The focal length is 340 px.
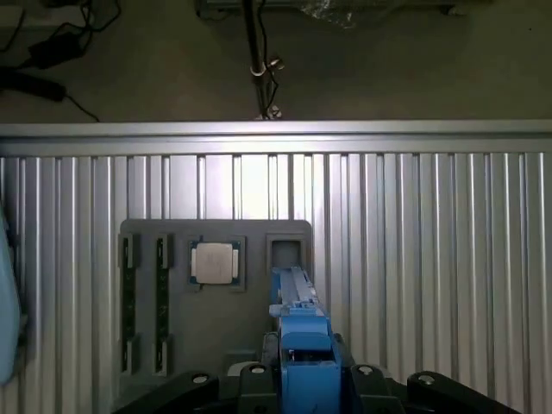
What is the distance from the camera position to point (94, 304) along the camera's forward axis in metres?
0.371

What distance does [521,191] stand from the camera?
1.240ft

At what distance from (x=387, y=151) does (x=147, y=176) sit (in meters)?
0.268

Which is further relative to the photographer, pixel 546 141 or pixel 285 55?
pixel 285 55

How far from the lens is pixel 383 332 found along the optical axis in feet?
1.214

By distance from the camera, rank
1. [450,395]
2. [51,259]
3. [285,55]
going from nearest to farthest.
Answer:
1. [450,395]
2. [51,259]
3. [285,55]

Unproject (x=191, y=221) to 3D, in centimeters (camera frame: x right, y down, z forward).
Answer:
(-8.9, 1.1, 36.3)

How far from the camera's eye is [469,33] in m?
1.224

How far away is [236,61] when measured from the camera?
1.220 metres

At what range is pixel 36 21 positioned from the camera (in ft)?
3.944

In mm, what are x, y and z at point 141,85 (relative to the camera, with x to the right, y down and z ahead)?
(-481, -451, 1214)

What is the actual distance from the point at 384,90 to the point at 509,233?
0.945 m

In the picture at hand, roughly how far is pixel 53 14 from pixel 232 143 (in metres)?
1.250

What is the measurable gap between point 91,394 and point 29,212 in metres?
0.211

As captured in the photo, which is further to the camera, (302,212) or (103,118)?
(103,118)

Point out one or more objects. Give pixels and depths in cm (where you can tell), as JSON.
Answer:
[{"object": "disk", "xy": [297, 323]}, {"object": "fixture", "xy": [173, 328], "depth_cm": 35.9}, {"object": "small square silver chip", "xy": [214, 261], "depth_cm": 34.7}]

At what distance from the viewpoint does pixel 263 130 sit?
37.5 cm

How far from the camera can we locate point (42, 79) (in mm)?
1211
